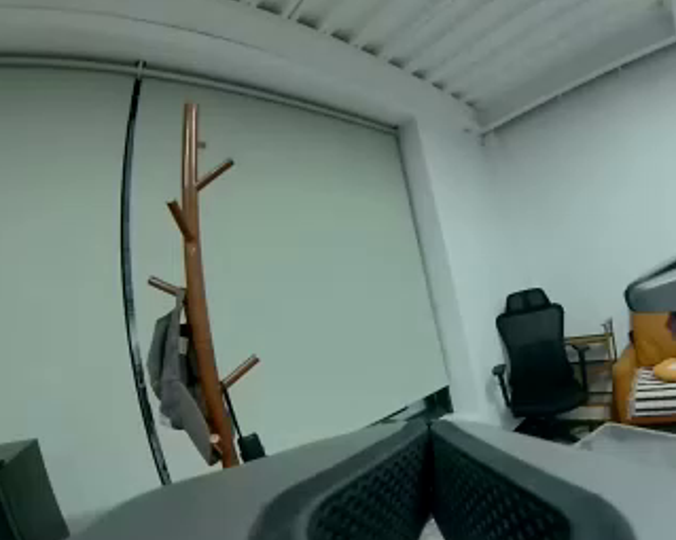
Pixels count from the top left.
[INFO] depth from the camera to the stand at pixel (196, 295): 22.9 inches
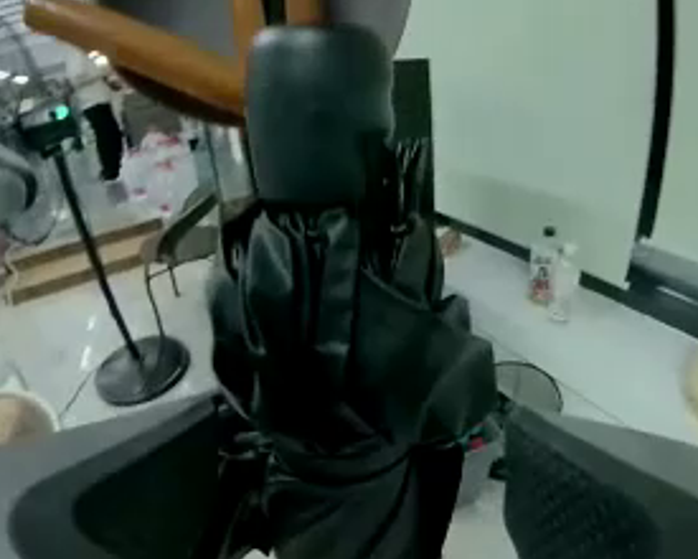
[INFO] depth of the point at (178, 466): 2.9 inches
